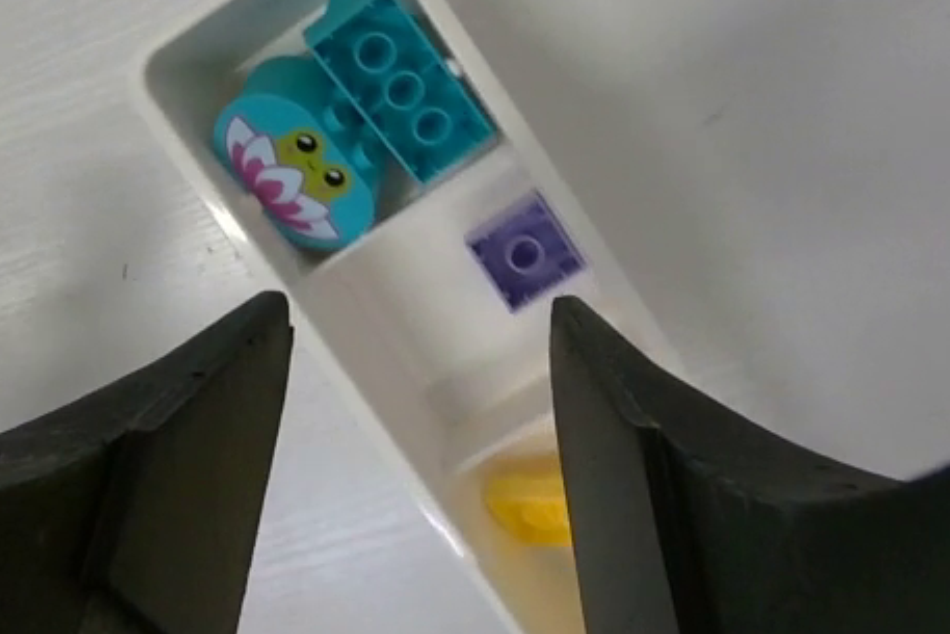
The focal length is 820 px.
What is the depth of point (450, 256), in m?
0.318
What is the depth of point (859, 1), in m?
0.304
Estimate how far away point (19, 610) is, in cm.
6.0
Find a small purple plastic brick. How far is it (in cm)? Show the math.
Pixel: (520, 246)
Edges: (501, 215), (549, 288)
Apparent size = √((549 - 501)² + (288 - 215)²) = 87 px
Actual size ≈ 3.2 cm
Depth = focal length × actual size / apparent size = 820 × 3.2 / 87 = 30.2 cm
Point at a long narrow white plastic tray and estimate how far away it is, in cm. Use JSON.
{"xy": [404, 319], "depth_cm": 32.2}
